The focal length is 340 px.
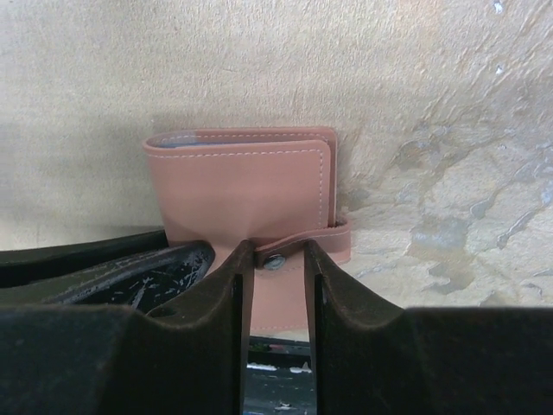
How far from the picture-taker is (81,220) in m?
0.180

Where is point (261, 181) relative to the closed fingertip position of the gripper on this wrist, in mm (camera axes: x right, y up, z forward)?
(-7, 28, -12)

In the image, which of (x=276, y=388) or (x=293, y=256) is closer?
(x=293, y=256)

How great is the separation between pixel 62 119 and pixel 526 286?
23.0 cm

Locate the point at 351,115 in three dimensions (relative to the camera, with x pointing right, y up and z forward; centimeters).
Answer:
(2.7, 3.7, 13.1)

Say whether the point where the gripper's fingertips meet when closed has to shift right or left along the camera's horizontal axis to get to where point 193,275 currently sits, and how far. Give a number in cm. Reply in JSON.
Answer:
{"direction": "left", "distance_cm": 3.8}

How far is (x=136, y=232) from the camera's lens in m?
0.179

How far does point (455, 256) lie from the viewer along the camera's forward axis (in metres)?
0.159

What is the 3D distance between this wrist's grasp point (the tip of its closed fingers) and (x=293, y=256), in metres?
0.009

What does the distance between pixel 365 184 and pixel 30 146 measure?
15.7 centimetres

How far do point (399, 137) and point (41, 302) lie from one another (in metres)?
0.133

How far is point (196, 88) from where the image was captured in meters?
0.133

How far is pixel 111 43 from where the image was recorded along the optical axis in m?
0.129

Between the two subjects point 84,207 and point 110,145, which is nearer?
point 110,145

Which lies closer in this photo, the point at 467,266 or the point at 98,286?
the point at 98,286

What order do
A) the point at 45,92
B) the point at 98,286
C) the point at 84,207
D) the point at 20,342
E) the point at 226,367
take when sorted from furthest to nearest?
1. the point at 84,207
2. the point at 45,92
3. the point at 98,286
4. the point at 226,367
5. the point at 20,342

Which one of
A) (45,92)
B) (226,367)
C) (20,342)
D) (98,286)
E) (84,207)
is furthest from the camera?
(84,207)

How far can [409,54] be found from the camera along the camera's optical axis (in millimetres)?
116

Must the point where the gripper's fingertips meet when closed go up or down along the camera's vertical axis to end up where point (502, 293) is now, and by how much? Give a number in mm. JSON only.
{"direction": "down", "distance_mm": 25}

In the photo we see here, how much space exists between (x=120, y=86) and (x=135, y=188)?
1.88 inches

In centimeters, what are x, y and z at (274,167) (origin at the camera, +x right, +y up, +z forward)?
(-0.3, 1.8, 13.5)

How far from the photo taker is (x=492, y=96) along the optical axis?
0.120 meters

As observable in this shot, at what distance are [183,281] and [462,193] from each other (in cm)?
12.4

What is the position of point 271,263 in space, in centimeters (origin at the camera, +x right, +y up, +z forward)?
(-0.5, -2.3, 15.2)

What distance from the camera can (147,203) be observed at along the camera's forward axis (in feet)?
0.551

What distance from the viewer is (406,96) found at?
124 mm

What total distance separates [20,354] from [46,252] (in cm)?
11.7
